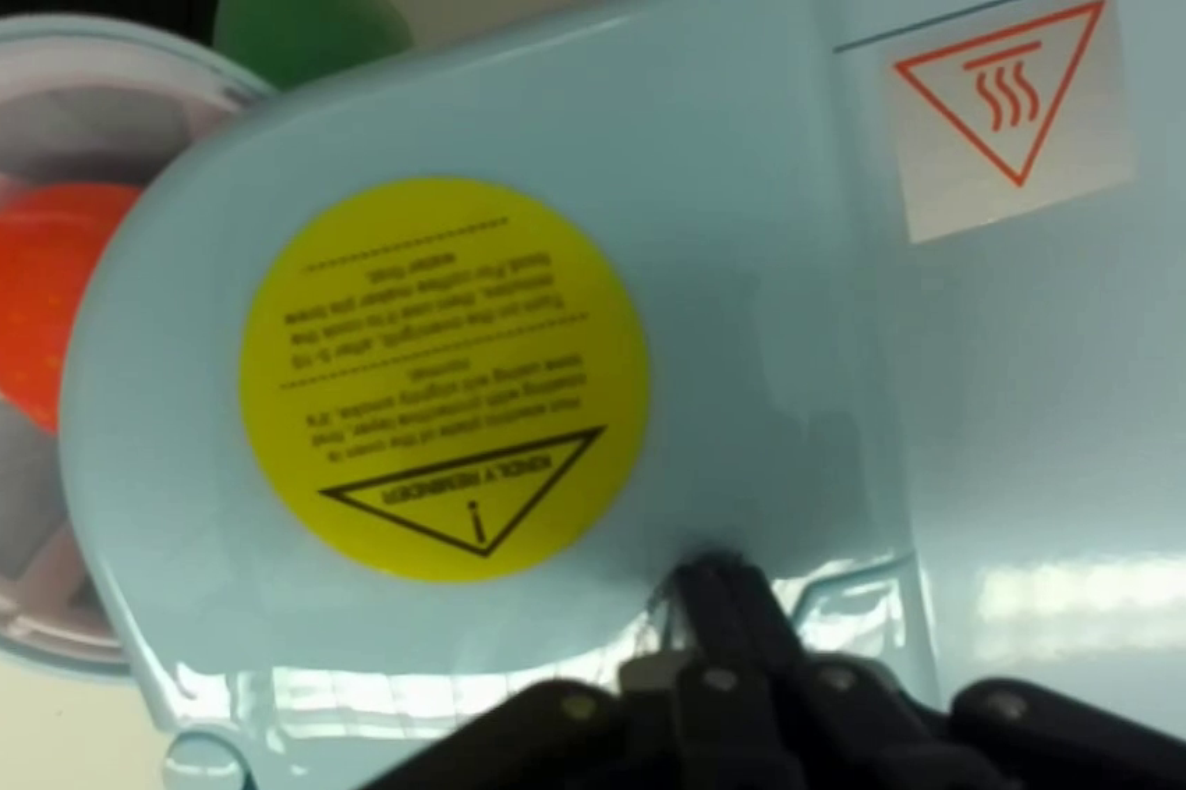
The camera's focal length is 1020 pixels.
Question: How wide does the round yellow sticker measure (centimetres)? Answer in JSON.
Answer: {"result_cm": 6.4}

